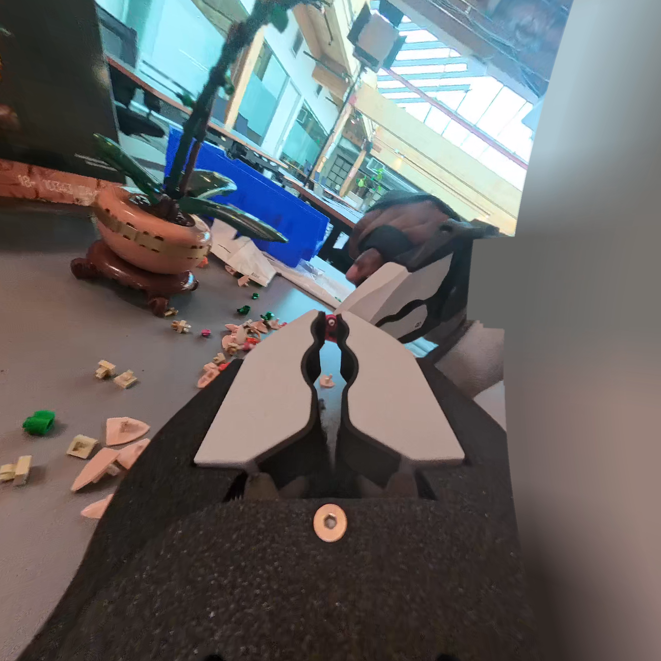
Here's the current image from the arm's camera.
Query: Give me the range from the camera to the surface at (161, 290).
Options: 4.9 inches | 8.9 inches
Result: 8.9 inches
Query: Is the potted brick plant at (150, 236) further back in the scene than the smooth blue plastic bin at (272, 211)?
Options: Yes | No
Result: No
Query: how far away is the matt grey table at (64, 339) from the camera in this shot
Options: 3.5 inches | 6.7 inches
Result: 6.7 inches
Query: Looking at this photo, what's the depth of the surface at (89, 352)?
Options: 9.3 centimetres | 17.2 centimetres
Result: 17.2 centimetres
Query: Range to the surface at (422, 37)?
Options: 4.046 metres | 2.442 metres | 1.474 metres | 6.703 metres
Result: 4.046 metres
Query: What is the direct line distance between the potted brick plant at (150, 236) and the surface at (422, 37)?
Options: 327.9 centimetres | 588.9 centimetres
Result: 588.9 centimetres
